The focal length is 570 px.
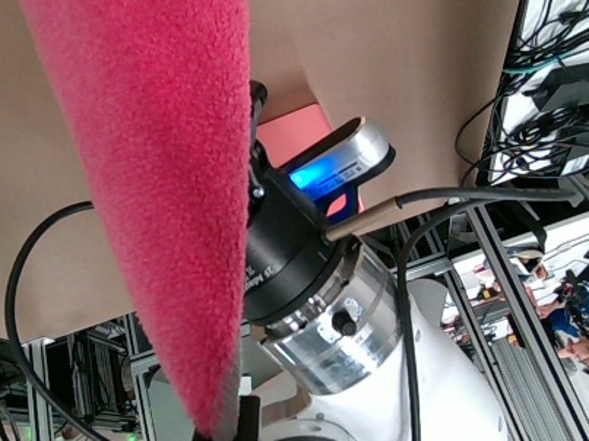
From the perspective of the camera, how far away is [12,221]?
3.079 ft

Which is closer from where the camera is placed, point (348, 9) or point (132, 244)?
point (132, 244)

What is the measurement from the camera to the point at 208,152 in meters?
0.141

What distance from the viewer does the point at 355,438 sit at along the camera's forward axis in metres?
0.367

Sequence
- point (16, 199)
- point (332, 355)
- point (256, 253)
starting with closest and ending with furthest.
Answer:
point (256, 253) < point (332, 355) < point (16, 199)

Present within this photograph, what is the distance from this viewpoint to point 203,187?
0.460 ft

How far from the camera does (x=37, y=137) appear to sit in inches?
30.21

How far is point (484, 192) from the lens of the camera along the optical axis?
0.400 m

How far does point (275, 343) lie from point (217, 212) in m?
0.210

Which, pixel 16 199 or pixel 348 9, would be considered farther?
pixel 16 199

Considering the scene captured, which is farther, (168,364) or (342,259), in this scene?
(342,259)

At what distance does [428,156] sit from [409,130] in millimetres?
146

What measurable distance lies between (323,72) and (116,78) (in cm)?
71.5

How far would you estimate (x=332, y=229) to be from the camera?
337 mm

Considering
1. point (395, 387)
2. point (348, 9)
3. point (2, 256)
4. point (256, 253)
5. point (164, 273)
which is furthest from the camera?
point (2, 256)

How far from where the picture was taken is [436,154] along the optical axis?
1.196 meters

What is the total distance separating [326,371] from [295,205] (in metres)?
0.103

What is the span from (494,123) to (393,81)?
0.348 m

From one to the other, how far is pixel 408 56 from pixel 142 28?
77.2 centimetres

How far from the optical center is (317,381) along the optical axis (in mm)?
350

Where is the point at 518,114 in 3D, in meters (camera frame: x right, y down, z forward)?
(0.443, -0.211, 1.141)

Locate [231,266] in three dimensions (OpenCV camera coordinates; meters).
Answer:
(-0.016, 0.011, 0.140)

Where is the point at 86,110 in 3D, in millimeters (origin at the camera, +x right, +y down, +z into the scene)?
(-55, -29, 147)
